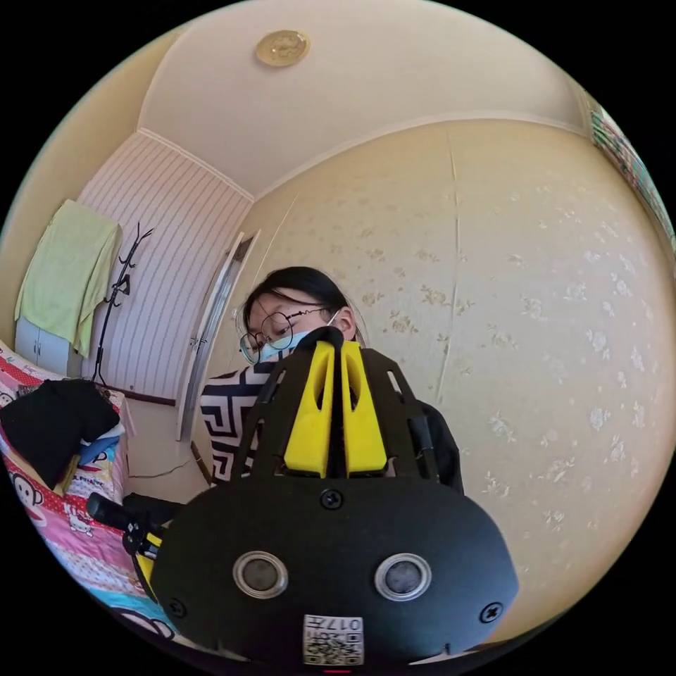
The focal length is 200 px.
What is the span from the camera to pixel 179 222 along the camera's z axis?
1.869 meters

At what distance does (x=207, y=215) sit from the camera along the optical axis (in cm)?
214.4

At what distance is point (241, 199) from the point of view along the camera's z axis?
8.048 feet

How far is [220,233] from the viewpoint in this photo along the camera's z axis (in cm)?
239.5

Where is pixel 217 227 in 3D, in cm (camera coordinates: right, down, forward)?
(-183.6, -177.4, 232.8)

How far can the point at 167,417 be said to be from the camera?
80.28 inches

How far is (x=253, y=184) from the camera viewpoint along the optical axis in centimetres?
226.0

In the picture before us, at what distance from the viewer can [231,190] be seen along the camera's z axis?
7.462 ft

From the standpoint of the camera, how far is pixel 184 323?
2.332m

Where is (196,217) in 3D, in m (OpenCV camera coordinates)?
(-2.055, -1.826, 2.020)

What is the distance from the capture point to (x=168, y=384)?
227.0cm
